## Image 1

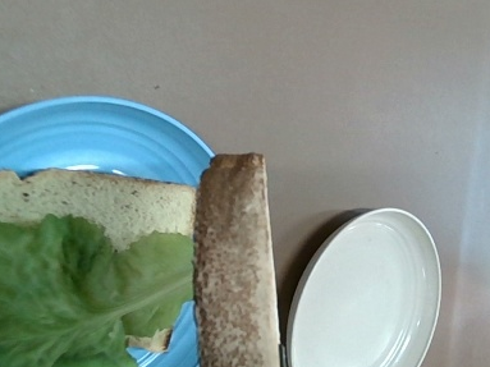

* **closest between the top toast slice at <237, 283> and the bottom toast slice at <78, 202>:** the top toast slice
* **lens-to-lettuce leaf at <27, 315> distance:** 10.3 in
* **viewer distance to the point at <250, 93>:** 14.4 in
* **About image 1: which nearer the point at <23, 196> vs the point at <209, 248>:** the point at <209, 248>
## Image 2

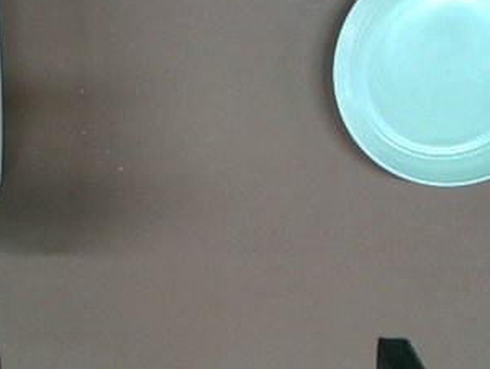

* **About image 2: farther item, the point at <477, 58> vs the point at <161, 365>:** the point at <161, 365>
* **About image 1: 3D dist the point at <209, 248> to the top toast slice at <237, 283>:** 0.5 in
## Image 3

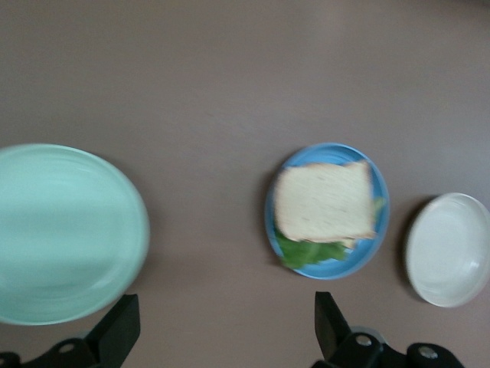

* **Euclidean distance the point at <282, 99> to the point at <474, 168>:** 16.1 in
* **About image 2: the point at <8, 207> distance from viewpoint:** 22.8 in
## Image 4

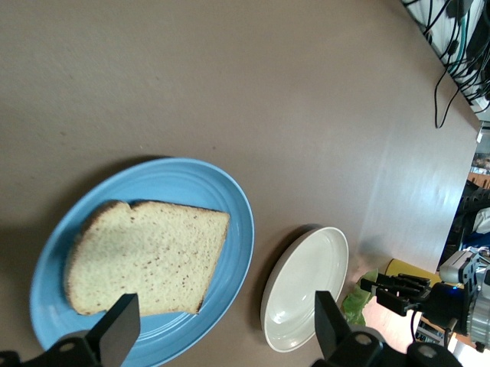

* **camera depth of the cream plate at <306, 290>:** 19.0 in
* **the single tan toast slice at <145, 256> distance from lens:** 10.0 in
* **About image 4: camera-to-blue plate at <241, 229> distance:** 12.9 in
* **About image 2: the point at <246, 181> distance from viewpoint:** 22.4 in
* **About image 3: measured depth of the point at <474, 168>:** 21.8 in
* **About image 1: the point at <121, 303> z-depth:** 11.8 in
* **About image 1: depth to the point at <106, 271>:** 11.7 in
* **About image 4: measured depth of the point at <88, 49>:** 8.0 in
